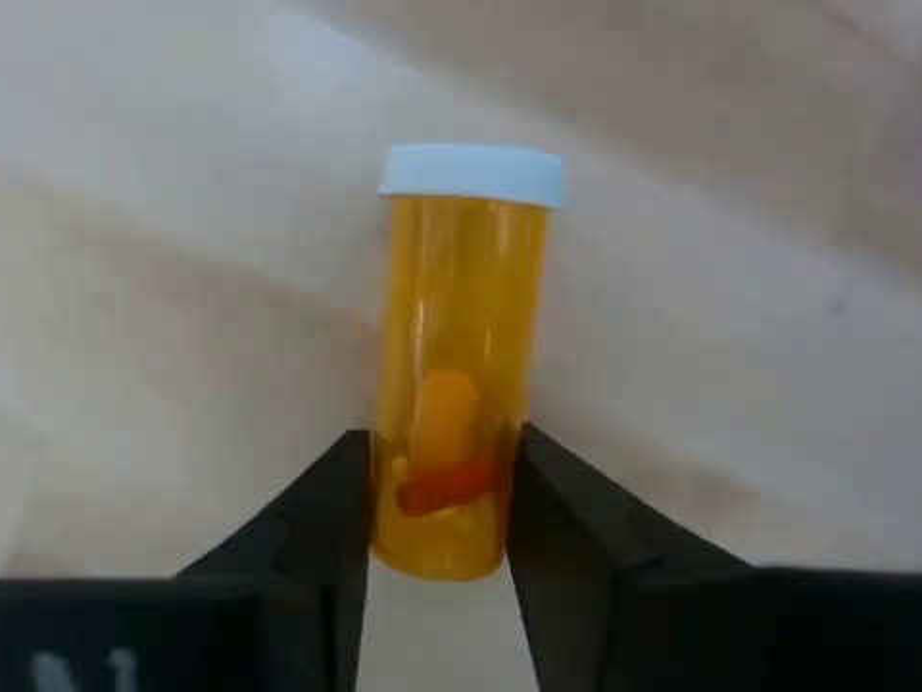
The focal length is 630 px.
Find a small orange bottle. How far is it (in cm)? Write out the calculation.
Position in the image: (460, 364)
Opposite edges: (460, 580), (471, 144)
Size in the image = √((471 - 460)² + (580 - 144)²) = 436 px
Actual size ≈ 6.3 cm
Distance from the camera = focal length · actual size / size in the image = 630 · 6.3 / 436 = 9.1 cm
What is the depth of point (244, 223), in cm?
10.9
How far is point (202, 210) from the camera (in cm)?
10.8
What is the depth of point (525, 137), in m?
0.106
